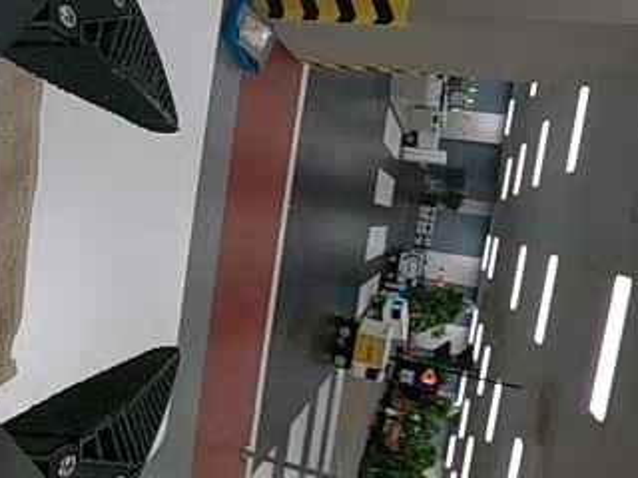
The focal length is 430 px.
Tell me the distance from the viewpoint to the surface at (627, 56).
Answer: roughly 6.5 feet
Estimate how far from the lens the surface at (226, 295) is.
Answer: roughly 8.2 feet
Compare the depth of the surface at (611, 335) and the surface at (331, 24). Which is farther?
Answer: the surface at (611, 335)
Say the depth of the surface at (503, 379).
Answer: roughly 25.9 feet
distance camera the surface at (174, 429)
Answer: roughly 7.1 feet
